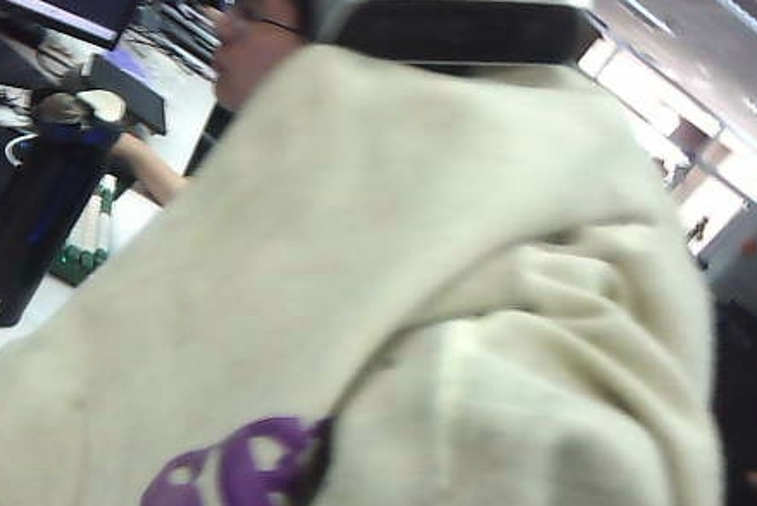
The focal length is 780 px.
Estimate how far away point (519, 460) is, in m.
0.12
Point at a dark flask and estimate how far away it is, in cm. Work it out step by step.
Pixel: (42, 202)
Endpoints: (7, 189), (76, 220)
Size in the image = √((76 - 7)² + (220 - 189)²) = 76 px
Physical size ≈ 7.0 cm
Distance from the camera = focal length · physical size / size in the image = 780 · 7.0 / 76 = 71.8 cm
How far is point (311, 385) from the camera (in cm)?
13.9
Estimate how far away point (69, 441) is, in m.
0.18
